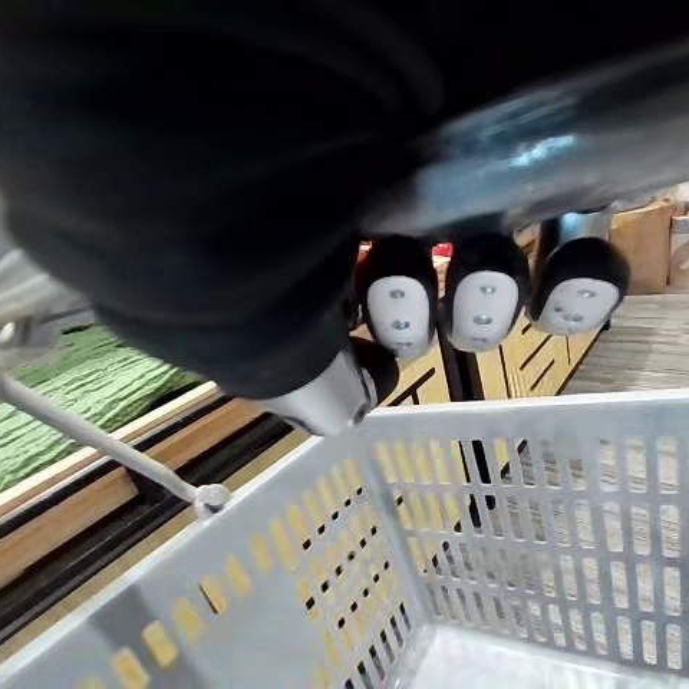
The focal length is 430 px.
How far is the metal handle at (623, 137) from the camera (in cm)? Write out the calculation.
True size ≈ 1.8 cm
Edges: (606, 67), (638, 195)
Apparent size = √((638 - 606)² + (195 - 67)²) = 132 px
Distance from the camera = focal length × true size / apparent size = 430 × 1.8 / 132 = 5.9 cm
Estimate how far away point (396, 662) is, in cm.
32.1
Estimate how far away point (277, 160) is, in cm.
5.3
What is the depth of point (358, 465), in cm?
31.6
